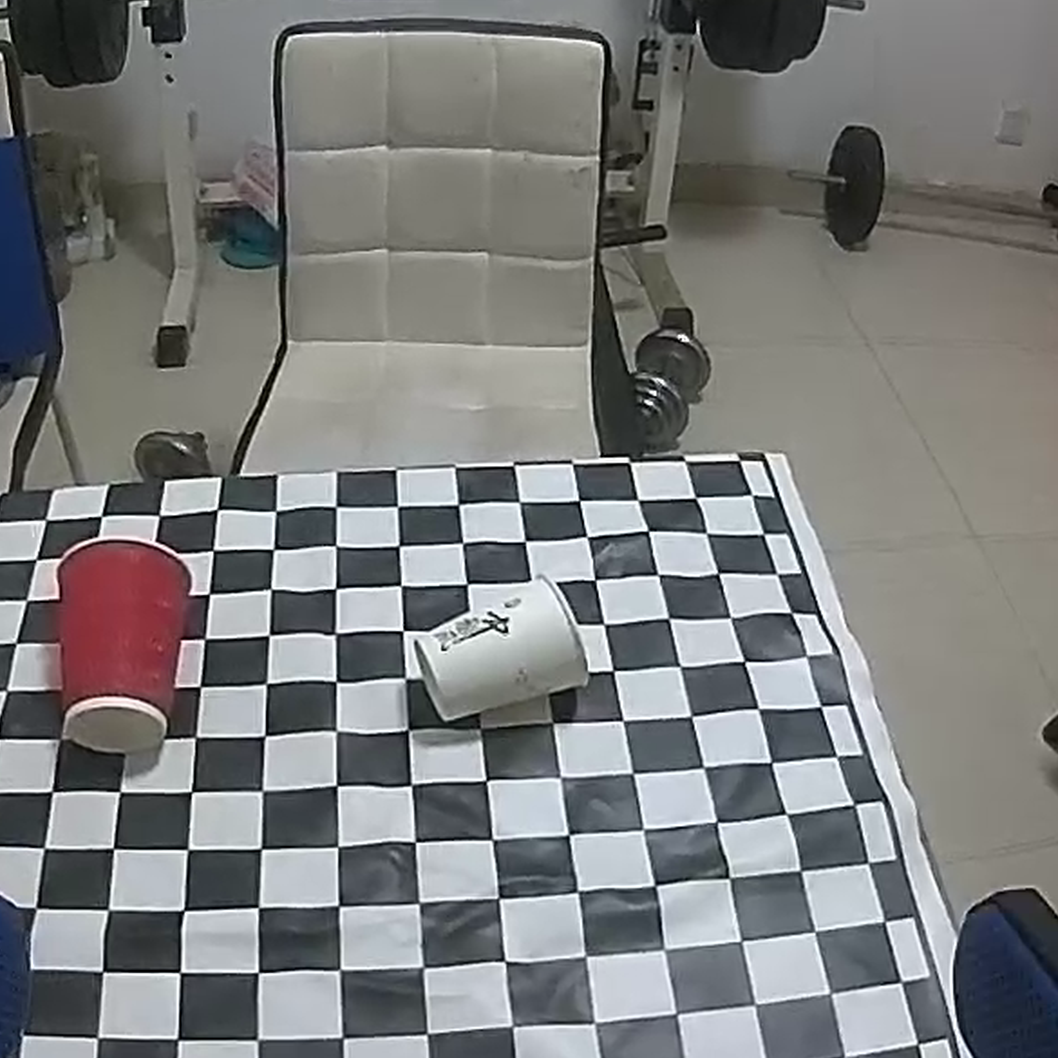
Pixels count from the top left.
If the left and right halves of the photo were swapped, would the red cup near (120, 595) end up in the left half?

No.

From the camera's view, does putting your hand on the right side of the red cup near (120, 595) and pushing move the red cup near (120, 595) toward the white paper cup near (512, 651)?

No.

